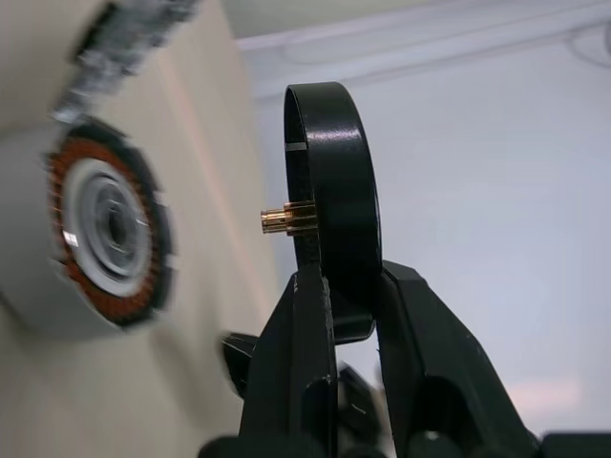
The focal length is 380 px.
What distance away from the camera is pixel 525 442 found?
0.05 metres

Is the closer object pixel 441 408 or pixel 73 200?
pixel 441 408

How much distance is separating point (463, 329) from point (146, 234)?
12.8 cm

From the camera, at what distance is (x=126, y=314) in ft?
0.43

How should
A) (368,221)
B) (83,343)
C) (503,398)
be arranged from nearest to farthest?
(503,398) < (368,221) < (83,343)

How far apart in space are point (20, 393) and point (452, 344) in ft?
0.41

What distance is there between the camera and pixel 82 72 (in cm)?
11.5

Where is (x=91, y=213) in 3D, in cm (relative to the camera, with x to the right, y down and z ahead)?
(-6.9, -0.5, 12.0)

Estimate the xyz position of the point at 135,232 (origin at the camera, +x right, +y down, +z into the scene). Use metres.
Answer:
(-0.067, 0.001, 0.147)

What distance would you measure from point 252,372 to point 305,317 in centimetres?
1.5

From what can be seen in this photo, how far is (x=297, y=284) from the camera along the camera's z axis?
0.289 ft

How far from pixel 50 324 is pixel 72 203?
0.129 feet

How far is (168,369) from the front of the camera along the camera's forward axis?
213 millimetres

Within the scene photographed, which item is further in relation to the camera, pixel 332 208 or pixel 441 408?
pixel 332 208

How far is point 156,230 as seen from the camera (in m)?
0.16

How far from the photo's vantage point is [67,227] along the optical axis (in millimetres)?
109

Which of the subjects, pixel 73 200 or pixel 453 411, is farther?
pixel 73 200

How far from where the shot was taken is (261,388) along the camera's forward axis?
63 mm

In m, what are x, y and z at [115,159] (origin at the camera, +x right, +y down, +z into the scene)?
(-0.071, -0.026, 0.140)

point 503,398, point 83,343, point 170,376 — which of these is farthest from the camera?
point 170,376

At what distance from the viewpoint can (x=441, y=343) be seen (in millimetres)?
68

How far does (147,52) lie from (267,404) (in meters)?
0.12

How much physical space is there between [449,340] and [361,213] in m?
0.04
